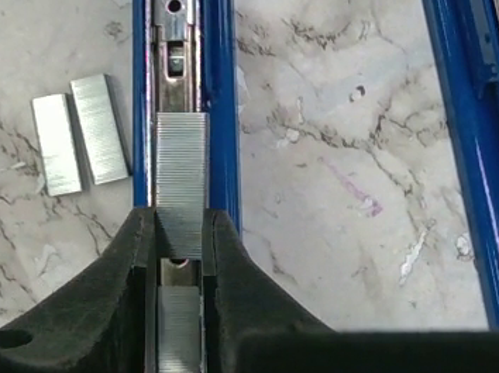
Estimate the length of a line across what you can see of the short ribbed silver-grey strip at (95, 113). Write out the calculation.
Physical size: about 3.5 cm
Endpoints: (87, 77), (111, 180)
Size in the image = sqrt((111 - 87)^2 + (180 - 77)^2) = 106 px
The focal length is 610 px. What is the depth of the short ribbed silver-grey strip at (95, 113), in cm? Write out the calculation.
Depth = focal length * physical size / size in the image = 610 * 3.5 / 106 = 20.1 cm
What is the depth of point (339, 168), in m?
0.20
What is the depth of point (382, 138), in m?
0.20
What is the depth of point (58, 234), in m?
0.21
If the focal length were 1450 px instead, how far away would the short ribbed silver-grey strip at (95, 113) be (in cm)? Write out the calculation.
Depth = focal length * physical size / size in the image = 1450 * 3.5 / 106 = 47.9 cm
